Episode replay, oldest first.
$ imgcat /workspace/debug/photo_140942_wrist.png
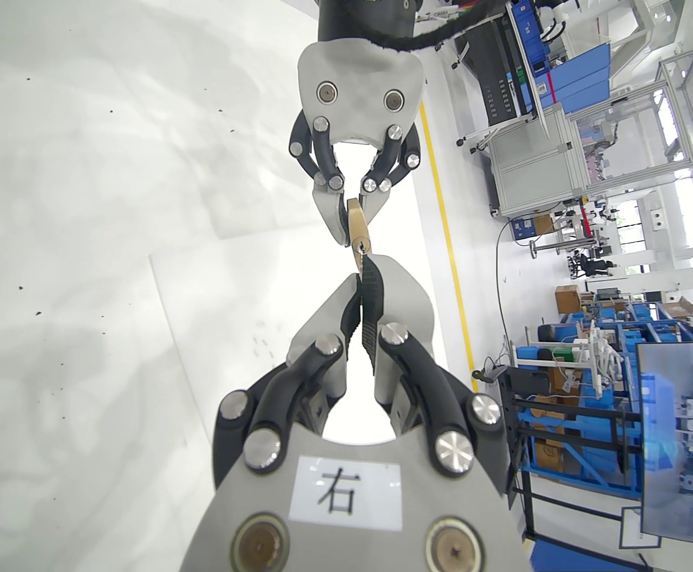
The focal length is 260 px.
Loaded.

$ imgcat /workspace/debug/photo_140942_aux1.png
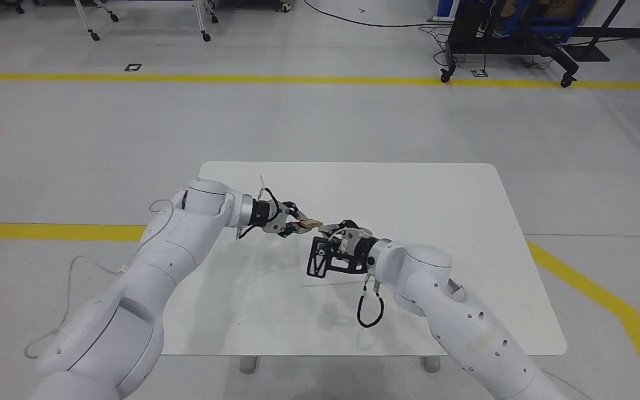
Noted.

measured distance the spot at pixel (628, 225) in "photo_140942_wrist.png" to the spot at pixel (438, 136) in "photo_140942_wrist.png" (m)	6.20
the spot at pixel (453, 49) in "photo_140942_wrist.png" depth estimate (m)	2.99
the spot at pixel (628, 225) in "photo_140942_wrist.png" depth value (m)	5.35
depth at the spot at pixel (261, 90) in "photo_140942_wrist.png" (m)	0.30
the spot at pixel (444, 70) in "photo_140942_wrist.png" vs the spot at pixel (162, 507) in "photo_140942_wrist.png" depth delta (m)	2.49
